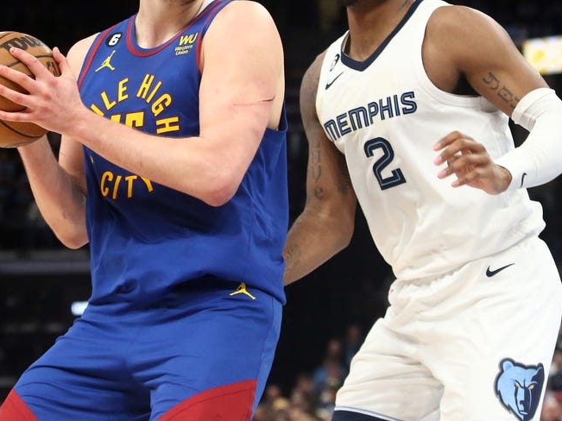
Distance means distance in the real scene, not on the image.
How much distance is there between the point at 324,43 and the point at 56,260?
4782mm

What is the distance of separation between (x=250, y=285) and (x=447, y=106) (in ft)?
4.18

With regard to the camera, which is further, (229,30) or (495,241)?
(495,241)

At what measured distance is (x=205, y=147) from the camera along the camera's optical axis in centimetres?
319

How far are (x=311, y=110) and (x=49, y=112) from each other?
6.02 ft

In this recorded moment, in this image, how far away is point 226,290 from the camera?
132 inches

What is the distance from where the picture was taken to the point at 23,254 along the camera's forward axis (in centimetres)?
1749

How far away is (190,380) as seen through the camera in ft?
10.5

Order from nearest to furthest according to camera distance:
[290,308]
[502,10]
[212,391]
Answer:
[212,391], [290,308], [502,10]

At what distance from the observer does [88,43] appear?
152 inches

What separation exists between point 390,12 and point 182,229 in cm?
154

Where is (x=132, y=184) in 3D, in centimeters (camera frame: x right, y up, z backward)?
(-40, 7, -341)

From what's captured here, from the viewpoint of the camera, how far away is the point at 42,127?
127 inches

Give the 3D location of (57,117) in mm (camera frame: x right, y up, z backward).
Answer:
(-542, 225, -3083)

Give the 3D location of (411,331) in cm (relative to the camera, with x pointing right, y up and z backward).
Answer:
(44, -41, -437)

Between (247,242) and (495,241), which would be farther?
(495,241)

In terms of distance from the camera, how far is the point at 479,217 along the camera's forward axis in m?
4.28

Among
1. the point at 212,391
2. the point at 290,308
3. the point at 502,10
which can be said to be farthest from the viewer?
the point at 502,10

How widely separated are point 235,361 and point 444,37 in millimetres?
1606

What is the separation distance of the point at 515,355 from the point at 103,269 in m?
1.46

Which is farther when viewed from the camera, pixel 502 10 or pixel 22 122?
pixel 502 10

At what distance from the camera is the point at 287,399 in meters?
16.2

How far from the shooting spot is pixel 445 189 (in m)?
4.31
